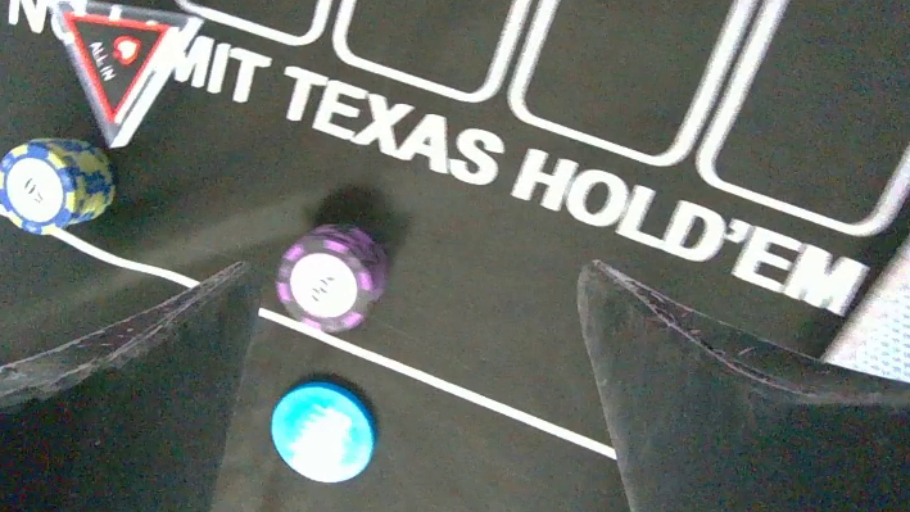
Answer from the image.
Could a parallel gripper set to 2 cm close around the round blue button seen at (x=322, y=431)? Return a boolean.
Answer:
False
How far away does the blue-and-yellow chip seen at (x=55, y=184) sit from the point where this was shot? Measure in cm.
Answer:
About 23.8 cm.
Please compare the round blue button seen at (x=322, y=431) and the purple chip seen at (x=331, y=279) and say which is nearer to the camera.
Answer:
The purple chip, it seems.
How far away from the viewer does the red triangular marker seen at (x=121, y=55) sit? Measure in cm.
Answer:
I'd estimate 24.3 cm.
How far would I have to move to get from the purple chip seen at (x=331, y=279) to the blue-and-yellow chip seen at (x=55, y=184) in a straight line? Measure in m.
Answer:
About 0.129 m, straight-line.
